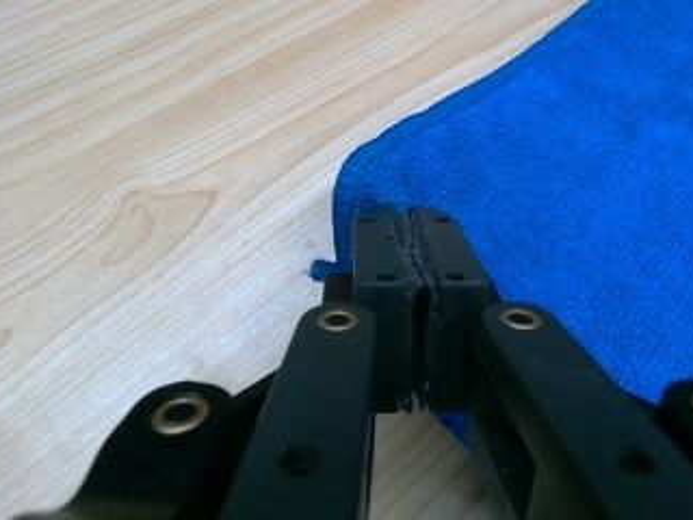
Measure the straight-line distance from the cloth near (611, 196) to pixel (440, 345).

approx. 8.4 centimeters

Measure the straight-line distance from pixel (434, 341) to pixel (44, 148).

approx. 14.6 centimeters

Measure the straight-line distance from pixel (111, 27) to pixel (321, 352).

approx. 17.7 centimeters

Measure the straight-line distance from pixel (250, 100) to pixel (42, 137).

approx. 7.0 centimeters

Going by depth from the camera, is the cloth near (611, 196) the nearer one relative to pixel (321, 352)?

no

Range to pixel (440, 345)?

approx. 8.5 centimeters

